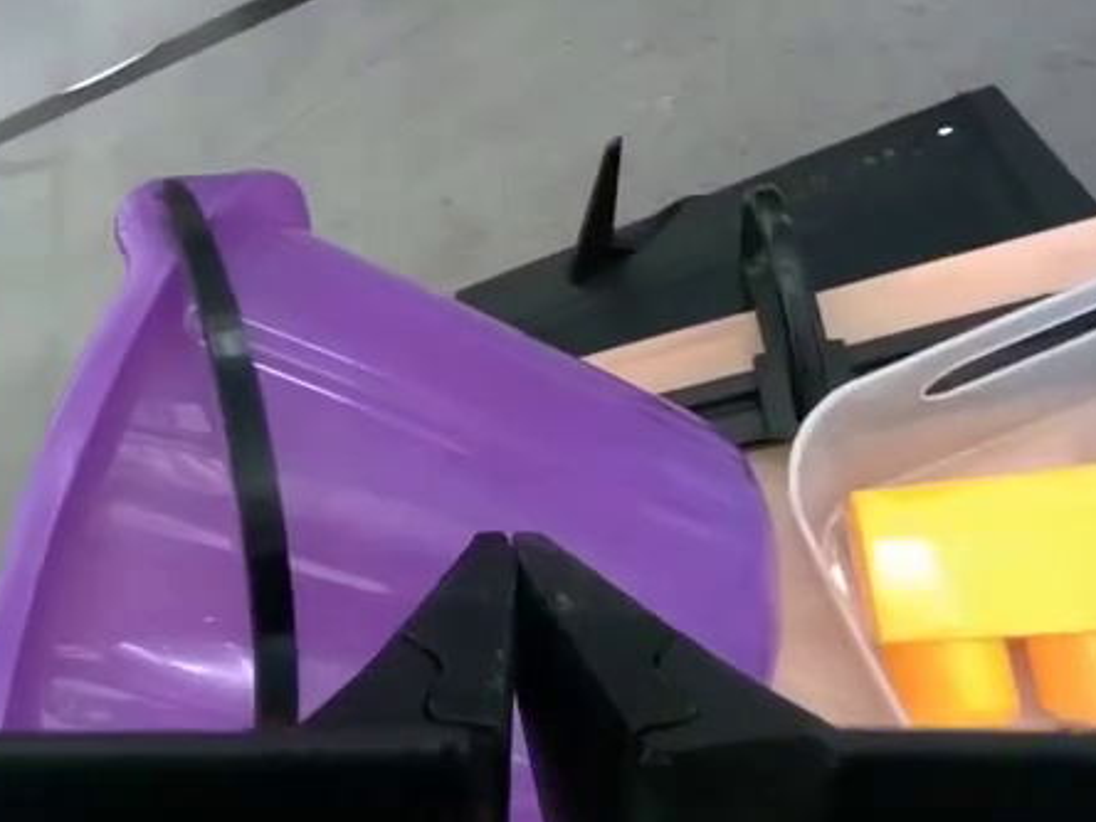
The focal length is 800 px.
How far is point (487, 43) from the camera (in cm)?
140.7
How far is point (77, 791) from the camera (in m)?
0.04
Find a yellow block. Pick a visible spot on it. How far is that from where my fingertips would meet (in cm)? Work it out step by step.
Where the fingertips would meet: pixel (519, 570), depth ≈ 11.0 cm
Yellow block: pixel (1013, 556), depth ≈ 18.2 cm
Ahead = object depth − fingertip depth = 18.2 − 11.0 = 7.2 cm
Right of the fingertips ≈ 12.1 cm
Down from the fingertips ≈ 1.0 cm
Distance = √(ahead² + right² + down²) = √(7.2² + 12.1² + 1.0²) = 14.1 cm
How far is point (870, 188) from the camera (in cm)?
56.4
